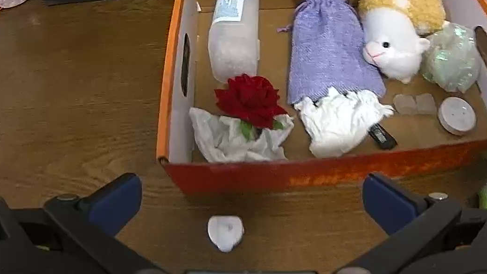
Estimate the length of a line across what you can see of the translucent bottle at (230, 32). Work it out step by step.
Actual size ≈ 4.3 cm
Opposite edges: (209, 32), (257, 32)
Size in the image = 257 − 209 = 48 px
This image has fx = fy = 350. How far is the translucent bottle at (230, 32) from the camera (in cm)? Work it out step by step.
Depth = focal length × actual size / size in the image = 350 × 4.3 / 48 = 31.4 cm
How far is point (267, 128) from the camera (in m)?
0.291
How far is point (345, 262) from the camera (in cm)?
24.3
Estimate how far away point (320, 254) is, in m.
0.248
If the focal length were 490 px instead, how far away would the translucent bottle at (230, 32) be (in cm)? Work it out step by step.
Depth = focal length × actual size / size in the image = 490 × 4.3 / 48 = 43.9 cm
